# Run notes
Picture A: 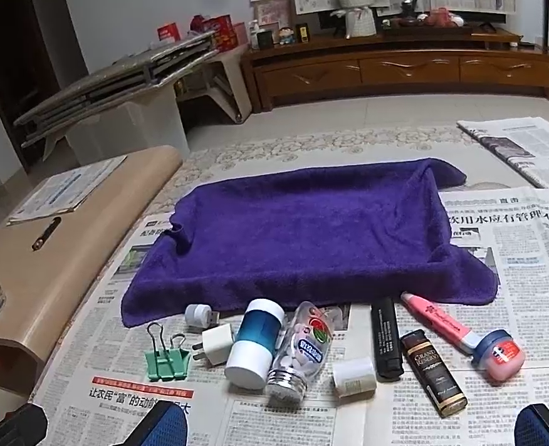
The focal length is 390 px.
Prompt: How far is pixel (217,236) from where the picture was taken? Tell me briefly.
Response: Maybe 50.4cm.

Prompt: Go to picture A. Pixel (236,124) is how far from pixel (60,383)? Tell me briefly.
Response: ~202.9cm

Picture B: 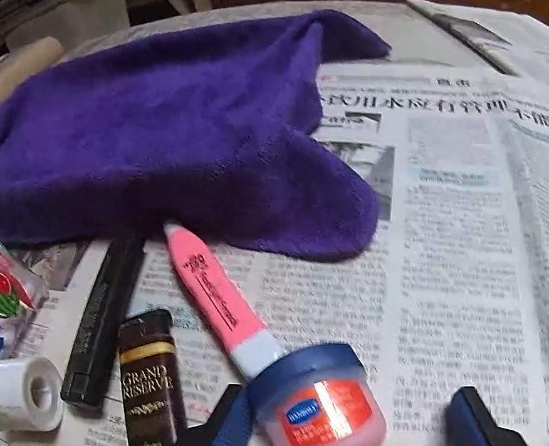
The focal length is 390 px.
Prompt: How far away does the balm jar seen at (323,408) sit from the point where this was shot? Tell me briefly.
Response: About 9.6cm from the camera.

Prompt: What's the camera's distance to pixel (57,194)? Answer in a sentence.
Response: Pixel (57,194) sits about 17.2cm away.

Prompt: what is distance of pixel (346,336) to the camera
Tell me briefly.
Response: About 13.1cm from the camera.

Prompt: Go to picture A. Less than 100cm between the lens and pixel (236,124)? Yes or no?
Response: no

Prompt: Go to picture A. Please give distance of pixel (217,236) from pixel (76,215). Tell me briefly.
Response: Just about 29.9cm.

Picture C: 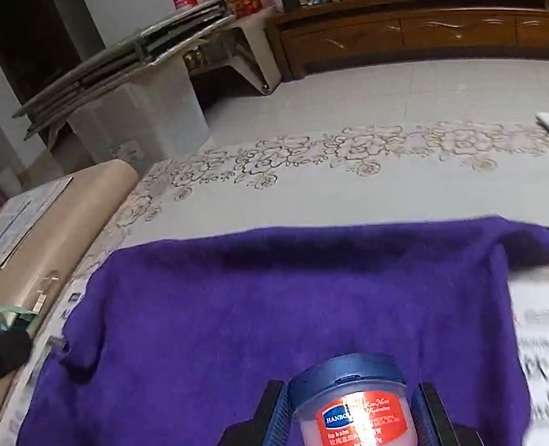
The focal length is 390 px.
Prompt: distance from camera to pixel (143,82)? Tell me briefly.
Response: About 132.4cm from the camera.

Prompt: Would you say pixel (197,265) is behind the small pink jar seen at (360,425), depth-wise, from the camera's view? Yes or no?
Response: yes

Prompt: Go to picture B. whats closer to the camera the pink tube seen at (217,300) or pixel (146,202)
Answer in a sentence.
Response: That's the pink tube seen at (217,300).

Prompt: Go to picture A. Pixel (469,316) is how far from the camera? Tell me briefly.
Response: About 30.4cm.

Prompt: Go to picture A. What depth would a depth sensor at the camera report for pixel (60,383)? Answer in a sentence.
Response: Pixel (60,383) sits about 37.1cm away.

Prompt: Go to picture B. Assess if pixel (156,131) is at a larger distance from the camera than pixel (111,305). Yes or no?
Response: yes

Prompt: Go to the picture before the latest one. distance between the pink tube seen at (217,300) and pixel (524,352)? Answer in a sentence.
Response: The distance is about 11.4cm.

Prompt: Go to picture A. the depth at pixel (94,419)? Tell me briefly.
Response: Around 31.9cm.

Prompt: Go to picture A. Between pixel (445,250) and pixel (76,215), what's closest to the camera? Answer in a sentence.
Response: Pixel (445,250) sits closer.

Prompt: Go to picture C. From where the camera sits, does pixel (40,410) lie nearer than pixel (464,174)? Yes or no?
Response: yes

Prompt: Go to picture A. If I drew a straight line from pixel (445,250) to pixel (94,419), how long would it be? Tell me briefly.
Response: Roughly 37.7cm in a straight line.

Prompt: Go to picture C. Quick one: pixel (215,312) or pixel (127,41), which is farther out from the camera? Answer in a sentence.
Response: That's pixel (127,41).

